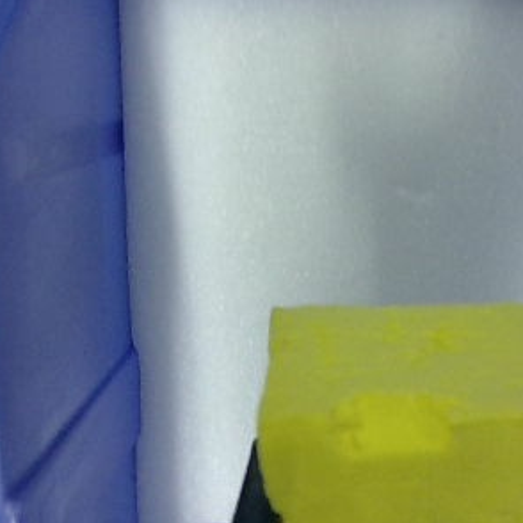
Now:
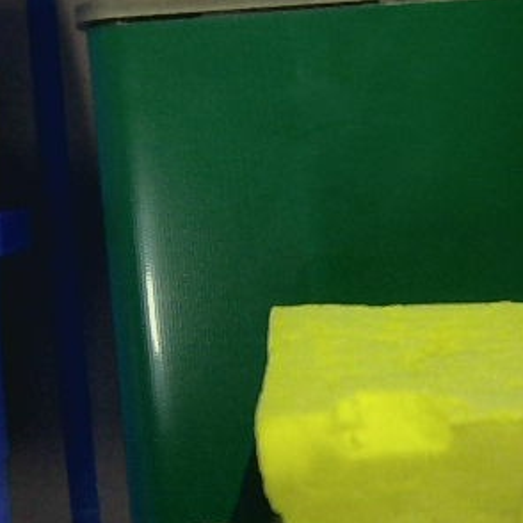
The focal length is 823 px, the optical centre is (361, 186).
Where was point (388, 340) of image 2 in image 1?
moved
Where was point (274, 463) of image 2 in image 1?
moved
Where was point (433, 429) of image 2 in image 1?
moved
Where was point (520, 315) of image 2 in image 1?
moved
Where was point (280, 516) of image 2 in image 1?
moved
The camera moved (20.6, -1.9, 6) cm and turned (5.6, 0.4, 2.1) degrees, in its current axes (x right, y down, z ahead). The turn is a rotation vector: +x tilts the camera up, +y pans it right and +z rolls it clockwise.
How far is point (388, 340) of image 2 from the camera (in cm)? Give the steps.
In image 1: it moved, so can't triangulate
Depth: about 15.0 cm
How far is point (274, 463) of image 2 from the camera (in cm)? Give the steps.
In image 1: it moved, so can't triangulate
Depth: about 12.6 cm
